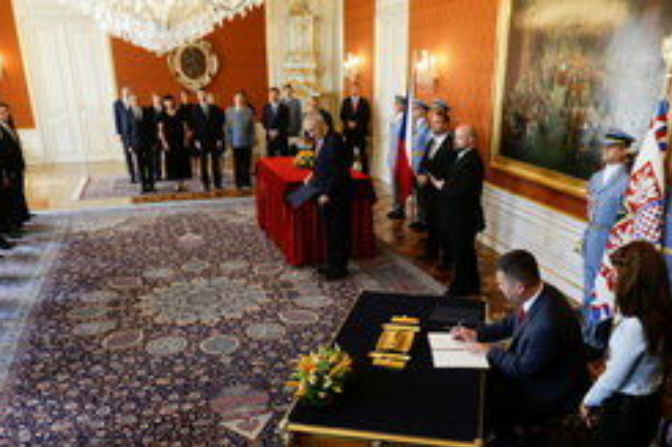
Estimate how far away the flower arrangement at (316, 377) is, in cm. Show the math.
Edges: (291, 374), (350, 374)
True size: about 26.1 cm
Size in the image = 350 - 291 = 59 px
Focal length: about 560 px
Distance from the camera = focal length * true size / size in the image = 560 * 26.1 / 59 = 247.7 cm
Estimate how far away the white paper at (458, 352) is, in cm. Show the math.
Edges: (430, 355), (486, 357)
True size: about 29.0 cm
Size in the image = sqrt((486 - 430)^2 + (357 - 355)^2) = 56 px
Distance from the camera = focal length * true size / size in the image = 560 * 29.0 / 56 = 290.0 cm
